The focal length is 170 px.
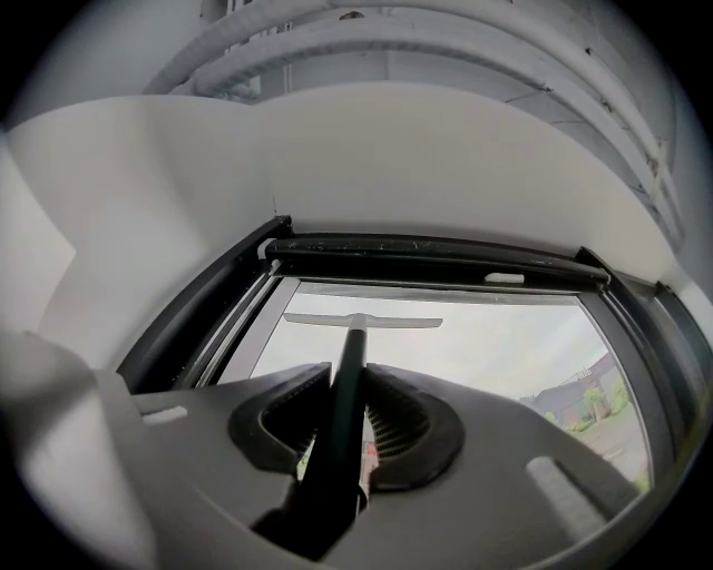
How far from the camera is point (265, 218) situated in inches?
13.10

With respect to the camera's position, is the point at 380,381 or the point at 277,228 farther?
the point at 277,228

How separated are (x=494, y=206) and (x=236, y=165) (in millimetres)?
510

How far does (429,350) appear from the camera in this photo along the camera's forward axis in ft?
0.79

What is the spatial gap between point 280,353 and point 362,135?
0.40 metres

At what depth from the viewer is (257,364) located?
8.26 inches

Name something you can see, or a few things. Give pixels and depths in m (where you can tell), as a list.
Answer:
- dark handle (345, 406): 0.084 m
- pale blade (362, 322): 0.166 m
- window glass (502, 345)

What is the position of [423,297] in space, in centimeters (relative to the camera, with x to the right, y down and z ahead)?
(13.6, 3.2, 31.3)

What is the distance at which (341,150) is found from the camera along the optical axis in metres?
0.27

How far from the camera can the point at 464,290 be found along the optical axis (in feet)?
1.02

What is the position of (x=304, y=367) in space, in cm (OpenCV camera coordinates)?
(-3.1, 5.4, 9.6)

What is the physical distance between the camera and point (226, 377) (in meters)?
0.15

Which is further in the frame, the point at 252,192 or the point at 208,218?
the point at 252,192

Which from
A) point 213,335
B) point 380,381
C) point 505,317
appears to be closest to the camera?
point 380,381

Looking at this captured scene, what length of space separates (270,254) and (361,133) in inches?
10.64

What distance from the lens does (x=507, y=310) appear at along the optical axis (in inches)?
10.68

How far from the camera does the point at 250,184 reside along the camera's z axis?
0.27 metres

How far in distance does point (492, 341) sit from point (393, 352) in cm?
18.0
